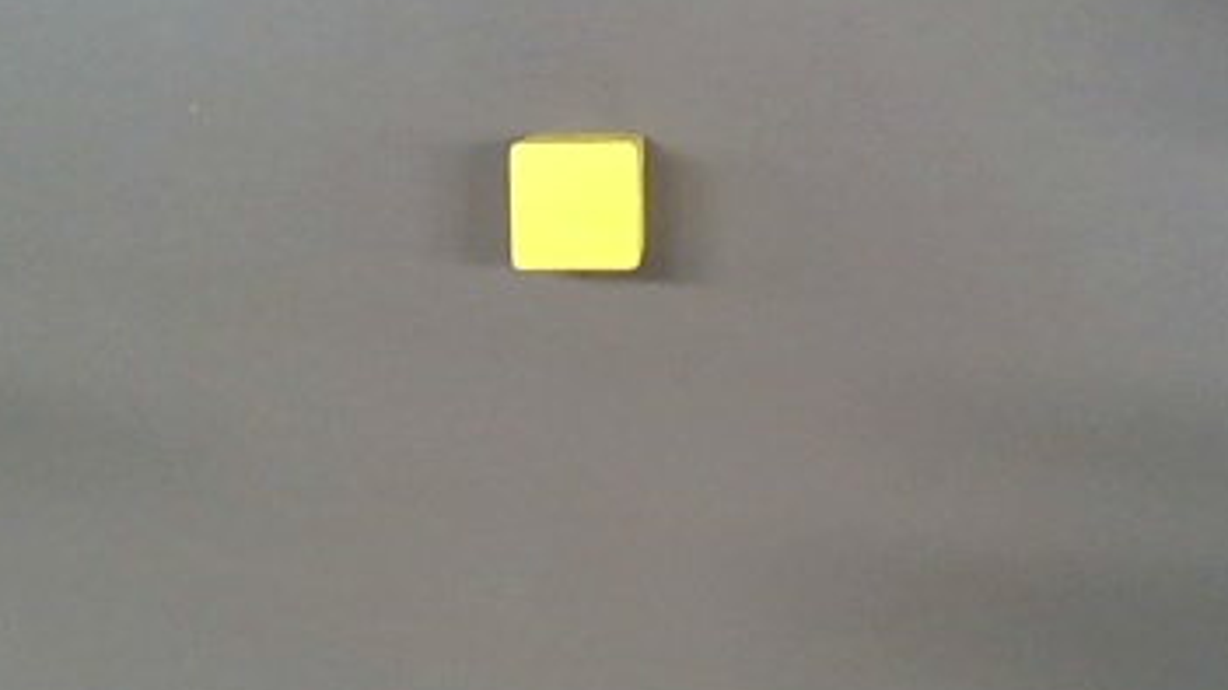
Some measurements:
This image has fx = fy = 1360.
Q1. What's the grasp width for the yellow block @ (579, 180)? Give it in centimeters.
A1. Probably around 5.1 centimeters.

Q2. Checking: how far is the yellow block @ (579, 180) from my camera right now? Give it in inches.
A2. The camera is 20.7 inches from the yellow block @ (579, 180).

